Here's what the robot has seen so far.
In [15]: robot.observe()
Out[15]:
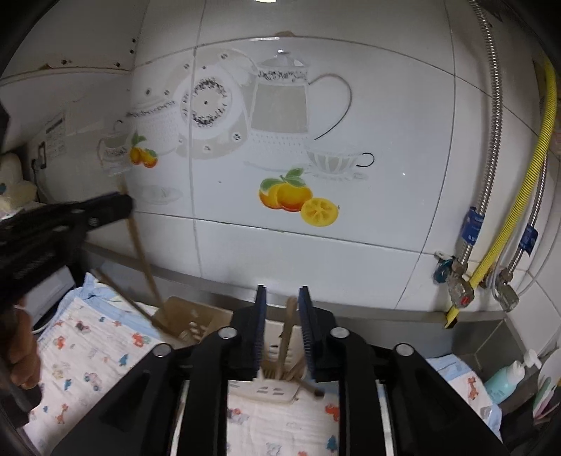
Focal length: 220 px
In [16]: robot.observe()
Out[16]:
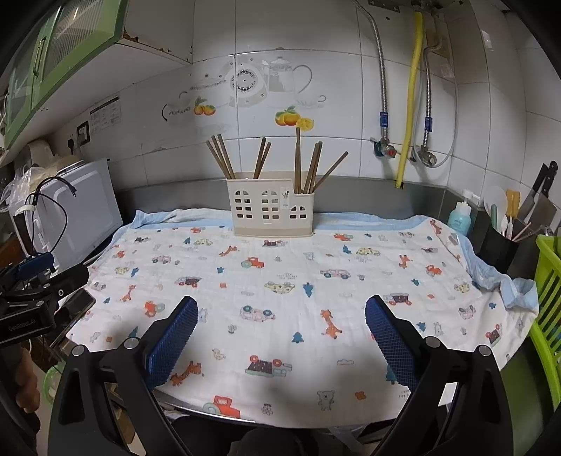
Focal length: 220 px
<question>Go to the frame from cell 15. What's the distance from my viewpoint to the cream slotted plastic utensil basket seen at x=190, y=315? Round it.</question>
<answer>11 inches</answer>
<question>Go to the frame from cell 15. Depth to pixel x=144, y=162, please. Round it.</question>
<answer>11 inches</answer>
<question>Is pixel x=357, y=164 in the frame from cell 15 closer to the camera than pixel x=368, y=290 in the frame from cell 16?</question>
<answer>yes</answer>
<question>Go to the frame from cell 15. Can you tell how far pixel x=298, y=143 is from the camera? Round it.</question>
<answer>9 inches</answer>
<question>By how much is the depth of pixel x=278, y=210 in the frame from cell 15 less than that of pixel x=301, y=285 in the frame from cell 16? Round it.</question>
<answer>4 inches</answer>
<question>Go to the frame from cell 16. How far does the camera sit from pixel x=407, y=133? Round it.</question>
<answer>18 inches</answer>
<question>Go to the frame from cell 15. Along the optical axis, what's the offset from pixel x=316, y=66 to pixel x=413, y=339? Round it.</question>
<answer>5 inches</answer>
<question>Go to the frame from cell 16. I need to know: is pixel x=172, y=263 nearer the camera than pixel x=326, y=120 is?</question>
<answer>yes</answer>
